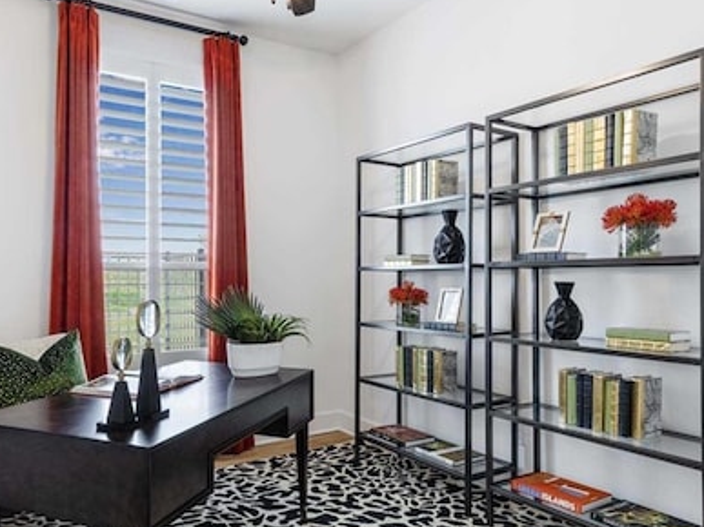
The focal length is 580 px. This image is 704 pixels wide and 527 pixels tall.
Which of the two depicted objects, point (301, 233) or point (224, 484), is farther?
point (301, 233)

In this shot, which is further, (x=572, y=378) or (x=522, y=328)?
(x=522, y=328)

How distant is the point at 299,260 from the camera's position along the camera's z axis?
4307 mm

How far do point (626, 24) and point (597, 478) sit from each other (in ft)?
6.83

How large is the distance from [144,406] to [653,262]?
74.5 inches

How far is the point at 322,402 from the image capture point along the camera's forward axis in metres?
4.38

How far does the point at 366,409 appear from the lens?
14.0ft

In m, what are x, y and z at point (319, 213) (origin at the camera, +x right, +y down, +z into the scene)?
(-0.27, -0.38, 4.44)

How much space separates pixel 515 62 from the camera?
129 inches

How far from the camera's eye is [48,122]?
321cm

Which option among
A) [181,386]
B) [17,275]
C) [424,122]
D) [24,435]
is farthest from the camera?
[424,122]

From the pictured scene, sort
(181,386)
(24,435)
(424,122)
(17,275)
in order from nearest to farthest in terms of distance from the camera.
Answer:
(24,435) → (181,386) → (17,275) → (424,122)

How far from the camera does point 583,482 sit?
2.94 meters

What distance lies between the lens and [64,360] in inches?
104

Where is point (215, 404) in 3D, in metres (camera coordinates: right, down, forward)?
(-0.50, 0.51, 2.05)

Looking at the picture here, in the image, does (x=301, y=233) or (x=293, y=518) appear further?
(x=301, y=233)

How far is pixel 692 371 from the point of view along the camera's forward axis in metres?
2.57

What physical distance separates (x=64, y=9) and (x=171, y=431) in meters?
2.75

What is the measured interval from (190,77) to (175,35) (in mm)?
281

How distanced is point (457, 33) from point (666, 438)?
95.7 inches

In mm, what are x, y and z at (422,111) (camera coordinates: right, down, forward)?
(433, -974, 3848)

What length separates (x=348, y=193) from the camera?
4479 millimetres

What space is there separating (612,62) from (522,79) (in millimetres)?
484
